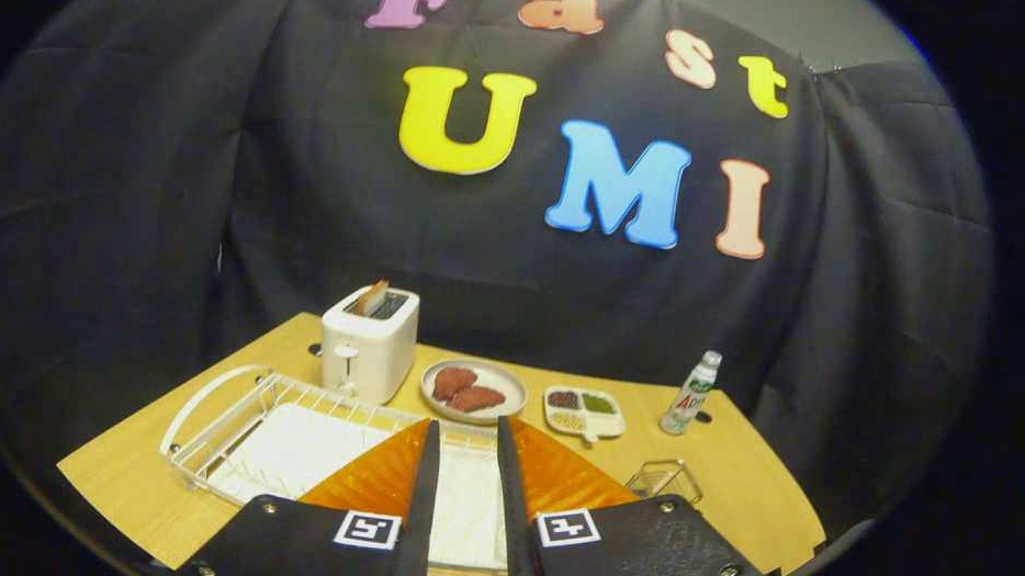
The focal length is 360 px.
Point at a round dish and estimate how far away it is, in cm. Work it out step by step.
Position in the image: (495, 379)
Opposite edges: (420, 385), (526, 398)
Size in pixels = sqrt((526 - 420)**2 + (398 - 385)**2) = 107 px
Real size ~ 20.3 cm
Distance from the camera = focal length * real size / size in pixels = 360 * 20.3 / 107 = 68.3 cm
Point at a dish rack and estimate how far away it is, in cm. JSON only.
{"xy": [295, 428], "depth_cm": 45.1}
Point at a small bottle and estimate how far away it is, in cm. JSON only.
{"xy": [700, 381], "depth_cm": 52.8}
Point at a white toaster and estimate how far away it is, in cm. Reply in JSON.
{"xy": [369, 340], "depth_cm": 51.0}
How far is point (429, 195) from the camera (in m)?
0.859
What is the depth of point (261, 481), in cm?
33.0
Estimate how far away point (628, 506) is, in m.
0.063
